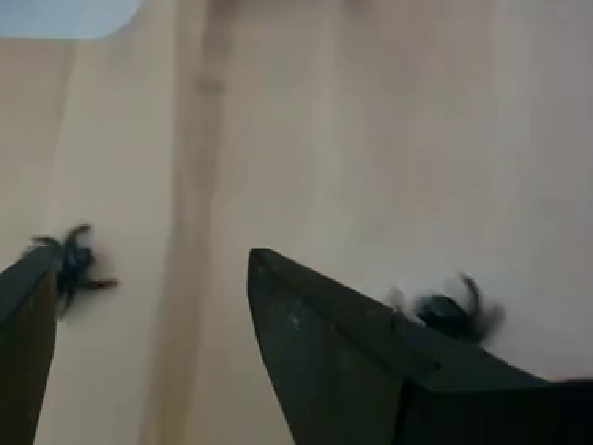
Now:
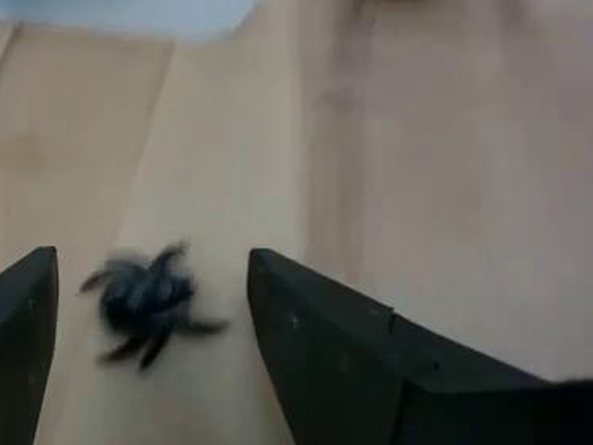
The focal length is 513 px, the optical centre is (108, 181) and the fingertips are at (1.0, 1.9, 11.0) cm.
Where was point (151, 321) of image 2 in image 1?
[69, 282]
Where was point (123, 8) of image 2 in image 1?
[29, 20]
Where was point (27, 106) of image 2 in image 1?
out of view
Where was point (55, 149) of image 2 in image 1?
out of view
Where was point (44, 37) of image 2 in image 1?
out of view
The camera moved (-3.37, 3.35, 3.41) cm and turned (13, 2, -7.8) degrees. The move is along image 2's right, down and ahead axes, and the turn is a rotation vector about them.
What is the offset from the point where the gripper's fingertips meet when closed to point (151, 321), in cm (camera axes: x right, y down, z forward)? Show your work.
Same point in image 1: (69, 282)
Lens distortion: small
With the camera's turn undone = (69, 282) rotated by (-13, -2, 7.8) degrees = (25, 403)
Disparity in x = 25 − 151 = -126 px
Pixels from centre = 25 − 108 = -83 px
Depth = (focal length × move right − pixels from centre × move ahead) ÷ disparity = (513 × (-3.37) − (-83) × 3.41) ÷ (-126) = (-1728.81 − (-283.03)) ÷ (-126) = -1445.78 ÷ (-126) = 11.5 cm
Right of the camera = (x − centre x) × depth ÷ focal length = (151 − 108) × 11.5 ÷ 513 = 1.0 cm
Down from the camera = (y − centre y) × depth ÷ focal length = (321 − 181) × 11.5 ÷ 513 = 3.1 cm
Offset = (right, down, depth) − fingertips = (1.0, 3.1, 11.5) − (1.0, 1.9, 11.0) = (0.0, 1.2, 0.5) cm
If I closed now, would that point be between the fingertips? maybe
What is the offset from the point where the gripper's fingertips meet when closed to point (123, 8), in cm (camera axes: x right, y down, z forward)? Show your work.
Same point in image 1: (29, 20)
Lens distortion: small
With the camera's turn undone = (29, 20) rotated by (-13, -2, 7.8) degrees = (29, 131)
Disparity in y = 131 − 8 = 123 px
Pixels from centre = 131 − 181 = -50 px
Depth = (focal length × move down − pixels from centre × move ahead) ÷ disparity = (513 × 3.35 − (-50) × 3.41) ÷ 123 = (1718.55 − (-170.5)) ÷ 123 = 1889.05 ÷ 123 = 15.4 cm
Right of the camera = (x − centre x) × depth ÷ focal length = (123 − 108) × 15.4 ÷ 513 = 0.5 cm
Down from the camera = (y − centre y) × depth ÷ focal length = (8 − 181) × 15.4 ÷ 513 = -5.2 cm
Offset = (right, down, depth) − fingertips = (0.5, -5.2, 15.4) − (1.0, 1.9, 11.0) = (-0.5, -7.1, 4.4) cm
If I closed now, would that point be between the fingertips? no
